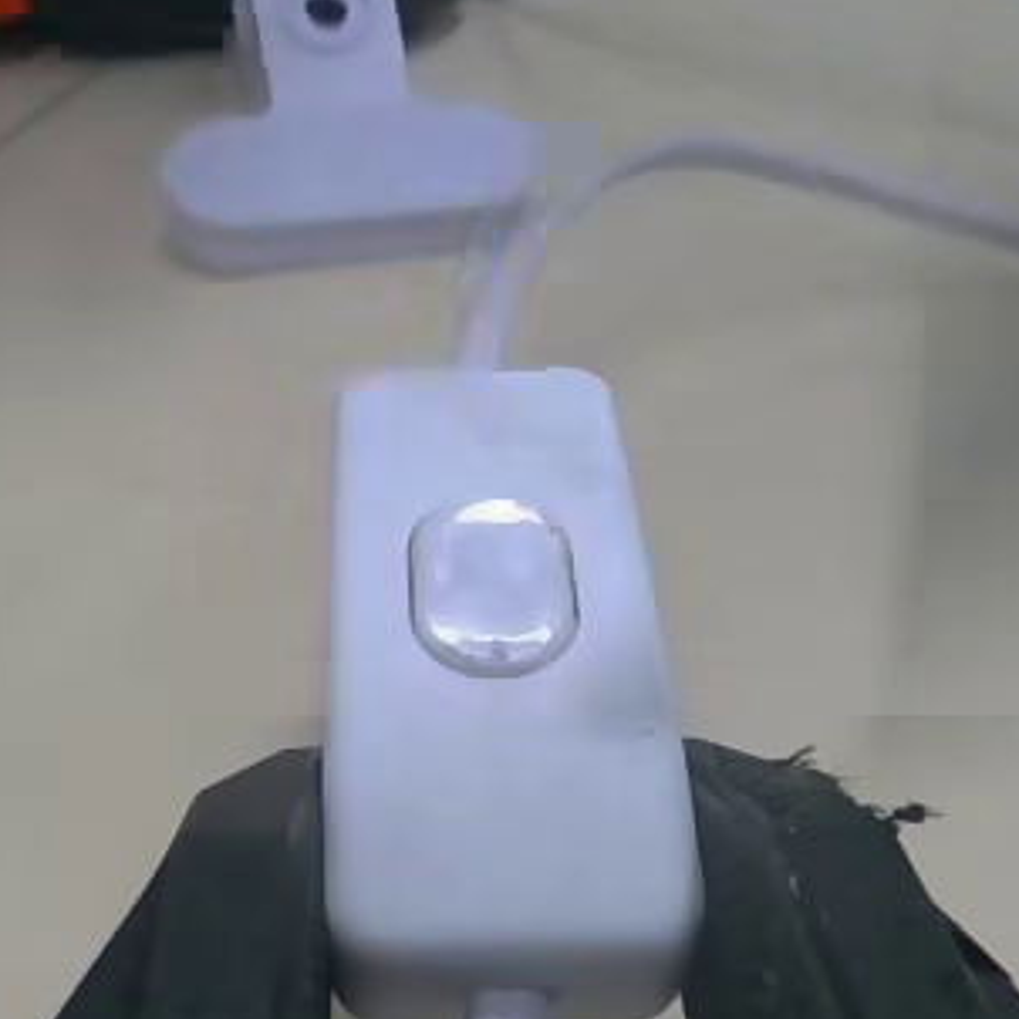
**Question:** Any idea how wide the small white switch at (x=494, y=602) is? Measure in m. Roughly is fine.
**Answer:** Approximately 0.01 m

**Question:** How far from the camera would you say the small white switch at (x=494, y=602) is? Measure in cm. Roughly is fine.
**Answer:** Approximately 9 cm

